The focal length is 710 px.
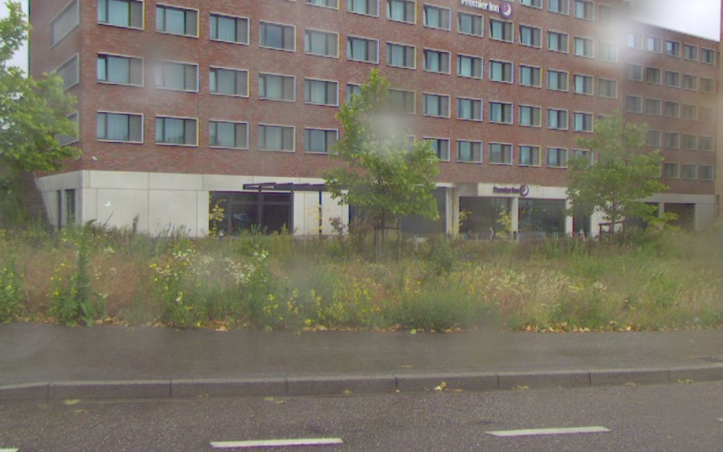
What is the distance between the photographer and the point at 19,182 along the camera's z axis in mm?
44363

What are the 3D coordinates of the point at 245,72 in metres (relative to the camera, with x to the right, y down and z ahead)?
(-6.97, -8.83, 42.25)

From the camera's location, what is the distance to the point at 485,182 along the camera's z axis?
167 feet

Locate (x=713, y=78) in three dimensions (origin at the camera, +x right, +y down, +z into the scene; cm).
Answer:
(3178, -1287, 6679)

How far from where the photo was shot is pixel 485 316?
9.34m

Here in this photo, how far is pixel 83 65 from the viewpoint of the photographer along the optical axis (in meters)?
36.6

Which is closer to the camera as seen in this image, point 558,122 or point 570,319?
point 570,319

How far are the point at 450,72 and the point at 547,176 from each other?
41.7ft

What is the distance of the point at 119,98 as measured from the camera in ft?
124

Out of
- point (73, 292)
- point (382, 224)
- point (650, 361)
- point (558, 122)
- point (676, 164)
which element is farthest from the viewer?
point (676, 164)

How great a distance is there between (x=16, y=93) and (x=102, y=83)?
21.4 metres

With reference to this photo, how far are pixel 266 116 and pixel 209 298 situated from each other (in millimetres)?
35274

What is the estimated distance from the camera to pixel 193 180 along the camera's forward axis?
133ft

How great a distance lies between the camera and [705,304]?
11175 mm

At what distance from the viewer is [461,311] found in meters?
9.19

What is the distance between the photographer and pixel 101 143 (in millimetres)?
37227

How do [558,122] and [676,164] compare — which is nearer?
[558,122]

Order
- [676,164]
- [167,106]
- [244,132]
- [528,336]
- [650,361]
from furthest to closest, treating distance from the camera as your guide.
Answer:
1. [676,164]
2. [244,132]
3. [167,106]
4. [528,336]
5. [650,361]

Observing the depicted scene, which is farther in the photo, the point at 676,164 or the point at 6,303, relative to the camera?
the point at 676,164

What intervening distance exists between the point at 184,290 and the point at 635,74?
71775mm

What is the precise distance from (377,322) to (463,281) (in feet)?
8.36

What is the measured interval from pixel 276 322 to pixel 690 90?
261 feet

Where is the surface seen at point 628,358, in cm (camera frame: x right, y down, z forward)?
(270, 129, 749)
